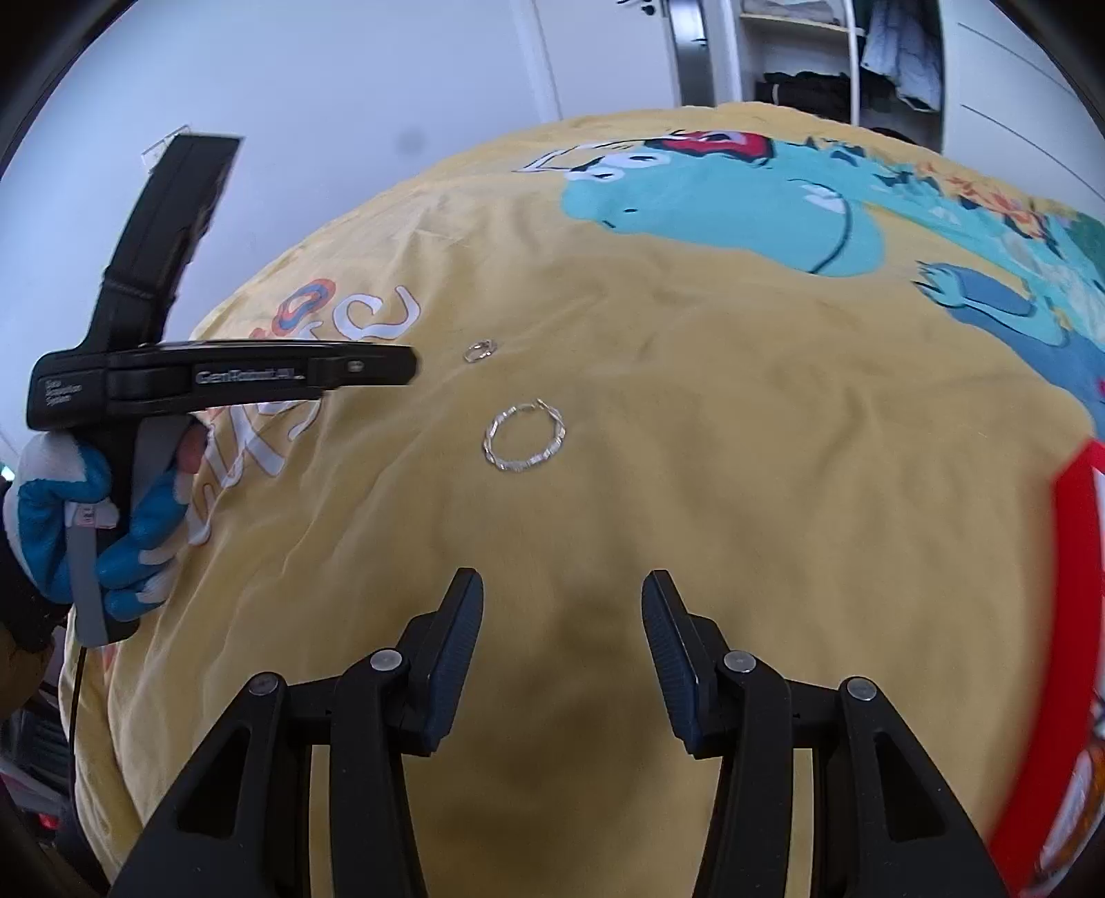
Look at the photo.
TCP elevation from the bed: 0.017 metres
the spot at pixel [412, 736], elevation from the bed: 0.075 metres
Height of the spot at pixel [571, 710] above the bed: 0.000 metres
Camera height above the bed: 0.142 metres
